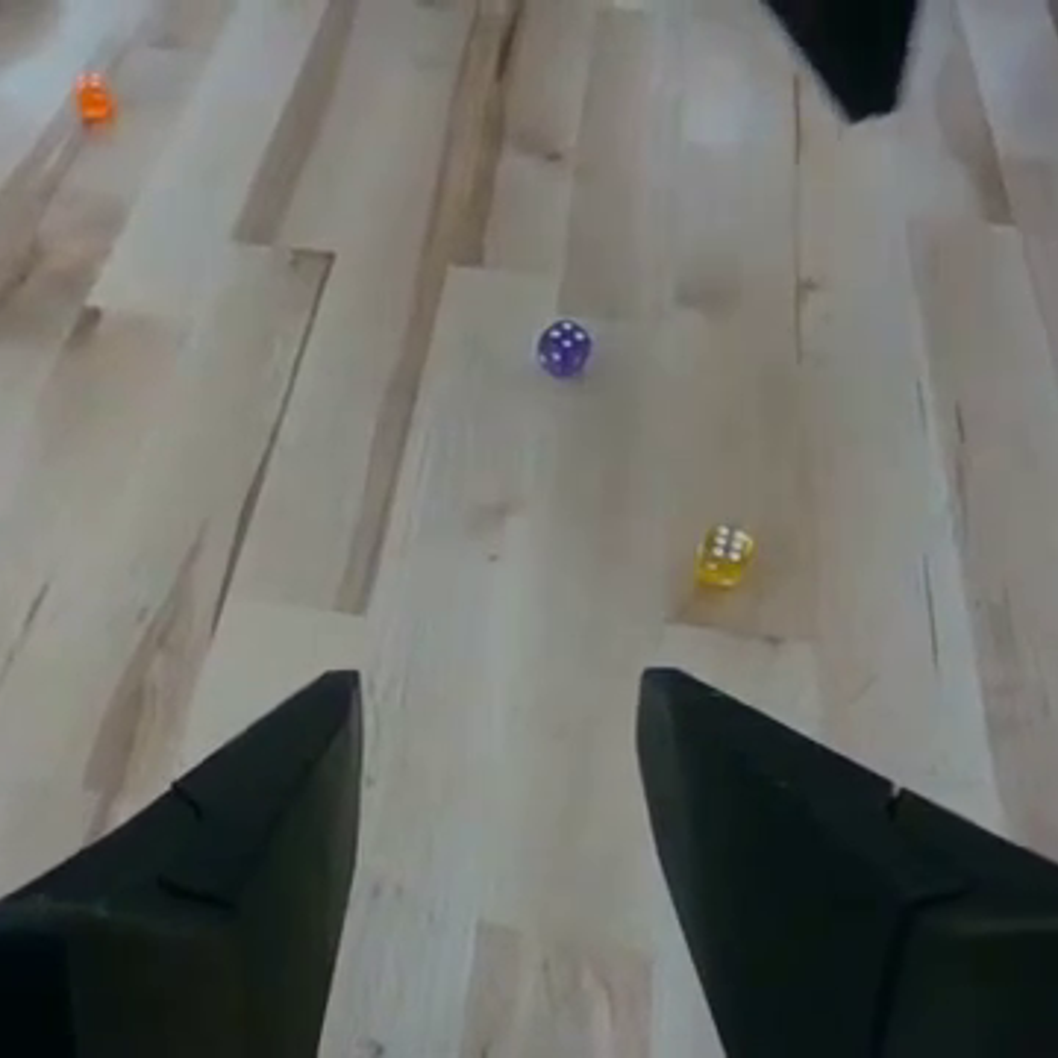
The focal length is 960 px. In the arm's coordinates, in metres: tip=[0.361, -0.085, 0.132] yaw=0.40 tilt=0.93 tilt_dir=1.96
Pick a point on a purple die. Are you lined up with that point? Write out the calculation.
Purple die: pixel (565, 348)
Where the gripper would land if it went straight down: (458, 947)
Gap right in the picture ≈ 0.041 m
Gap up in the picture ≈ 0.192 m
Picture right, in the arm's axes = (cos(yaw), sin(yaw)) = (cos(0.40), sin(0.40)) = (0.921, 0.389)
Picture up, in the arm's axes = (-sin(yaw), cos(yaw)) = (-0.389, 0.921)
Move = gap right × picture right + gap up × picture up = 0.041 × (0.921, 0.389) + 0.192 × (-0.389, 0.921) = (-0.037, 0.193) m
Goal = tip + move = (0.361, -0.085) + (-0.037, 0.193) = (0.324, 0.108) m
Distance to move = √((-0.037)² + 0.193²) = 0.197 m
Lined up (within 0.02 m)? 0.197 ≥ 0.02, so no
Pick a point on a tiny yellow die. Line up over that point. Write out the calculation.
Tiny yellow die: pixel (727, 545)
Where the gripper would land if it went straight down: (458, 947)
Gap right in the picture ≈ 0.082 m
Gap up in the picture ≈ 0.110 m
Picture right, in the arm's axes = (cos(yaw), sin(yaw)) = (cos(0.40), sin(0.40)) = (0.921, 0.389)
Picture up, in the arm's axes = (-sin(yaw), cos(yaw)) = (-0.389, 0.921)
Move = gap right × picture right + gap up × picture up = 0.082 × (0.921, 0.389) + 0.110 × (-0.389, 0.921) = (0.033, 0.133) m
Goal = tip + move = (0.361, -0.085) + (0.033, 0.133) = (0.394, 0.048) m
Distance to move = √(0.033² + 0.133²) = 0.137 m
Lined up to begin with (within 0.02 m)? 0.137 ≥ 0.02, so no
